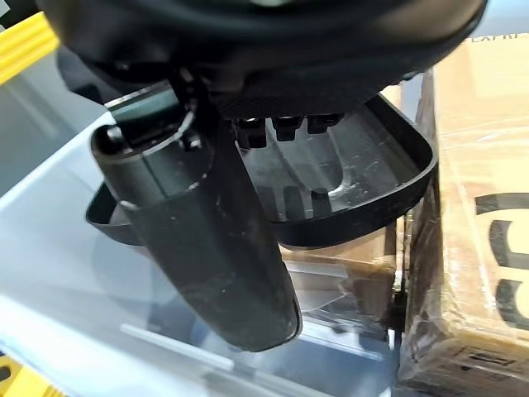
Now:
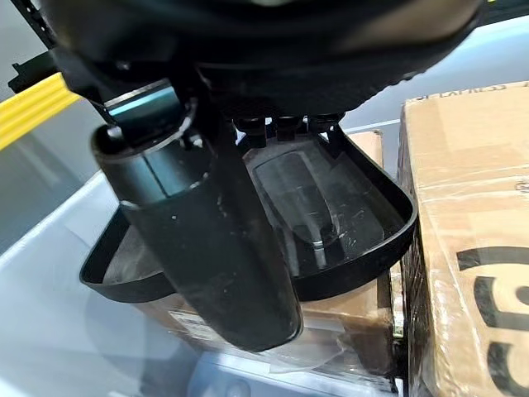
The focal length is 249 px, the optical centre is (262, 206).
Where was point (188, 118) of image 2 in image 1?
on the gripper
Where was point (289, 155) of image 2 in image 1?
hidden
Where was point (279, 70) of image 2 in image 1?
on the gripper
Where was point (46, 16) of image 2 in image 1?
on the gripper
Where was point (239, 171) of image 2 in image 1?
on the gripper
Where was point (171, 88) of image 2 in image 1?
on the gripper
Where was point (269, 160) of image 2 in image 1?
hidden
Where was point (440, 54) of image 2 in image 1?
on the gripper
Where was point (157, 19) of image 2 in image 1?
on the gripper
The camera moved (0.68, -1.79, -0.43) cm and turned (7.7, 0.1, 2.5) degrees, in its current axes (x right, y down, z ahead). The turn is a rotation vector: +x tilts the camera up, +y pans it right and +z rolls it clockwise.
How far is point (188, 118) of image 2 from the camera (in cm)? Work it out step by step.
Match in image 1: it moves with the camera, so can't triangulate
Estimated depth ≈ 5.2 cm
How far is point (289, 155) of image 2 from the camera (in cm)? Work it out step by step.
Match in image 1: hidden, so can't triangulate
Estimated depth ≈ 26.0 cm
